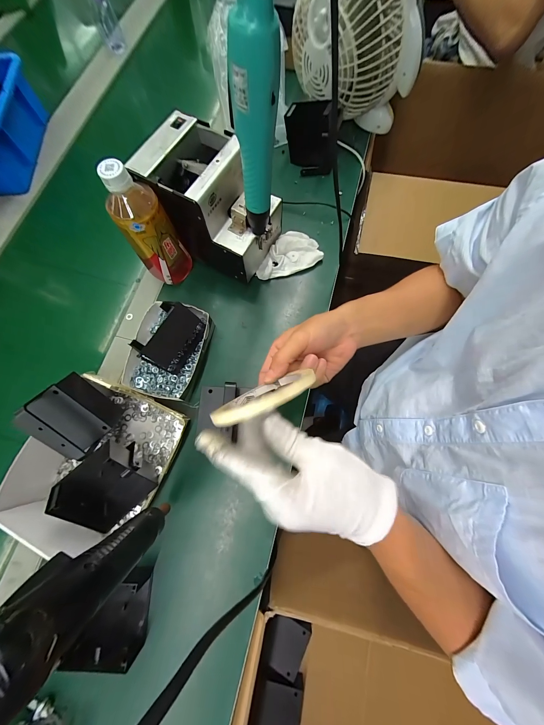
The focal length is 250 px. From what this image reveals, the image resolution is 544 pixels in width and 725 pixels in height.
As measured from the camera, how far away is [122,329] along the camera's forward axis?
43.1 centimetres

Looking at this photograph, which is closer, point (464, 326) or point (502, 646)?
point (502, 646)

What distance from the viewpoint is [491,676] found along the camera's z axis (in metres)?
0.19

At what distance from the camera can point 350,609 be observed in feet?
1.10

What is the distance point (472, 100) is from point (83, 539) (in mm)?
1167

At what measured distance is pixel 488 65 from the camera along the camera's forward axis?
1.947 feet

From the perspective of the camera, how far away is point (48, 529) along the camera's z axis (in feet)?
1.00

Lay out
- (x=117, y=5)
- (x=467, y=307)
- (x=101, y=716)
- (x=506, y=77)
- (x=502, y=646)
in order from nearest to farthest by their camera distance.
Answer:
(x=502, y=646), (x=467, y=307), (x=101, y=716), (x=506, y=77), (x=117, y=5)

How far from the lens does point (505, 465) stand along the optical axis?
0.21 m

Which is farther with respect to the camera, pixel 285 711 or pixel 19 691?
pixel 285 711

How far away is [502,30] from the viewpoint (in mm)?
495

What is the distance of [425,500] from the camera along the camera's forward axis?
0.875ft

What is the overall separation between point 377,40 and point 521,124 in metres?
0.56

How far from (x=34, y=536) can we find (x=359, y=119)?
86.6 centimetres

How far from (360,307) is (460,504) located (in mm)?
221

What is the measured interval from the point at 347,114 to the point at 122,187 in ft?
1.52

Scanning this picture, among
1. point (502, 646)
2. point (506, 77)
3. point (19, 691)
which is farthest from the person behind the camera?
point (506, 77)

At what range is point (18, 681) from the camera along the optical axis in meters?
0.11

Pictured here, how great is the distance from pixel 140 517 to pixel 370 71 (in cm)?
72.4

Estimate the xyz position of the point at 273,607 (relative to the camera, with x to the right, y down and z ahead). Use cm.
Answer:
(0.2, 32.3, 33.0)

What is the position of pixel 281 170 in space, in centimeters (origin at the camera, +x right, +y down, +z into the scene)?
(2.0, -38.9, 50.7)

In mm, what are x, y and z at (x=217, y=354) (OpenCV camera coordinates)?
(-90, -14, 418)

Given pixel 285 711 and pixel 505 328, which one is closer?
pixel 505 328
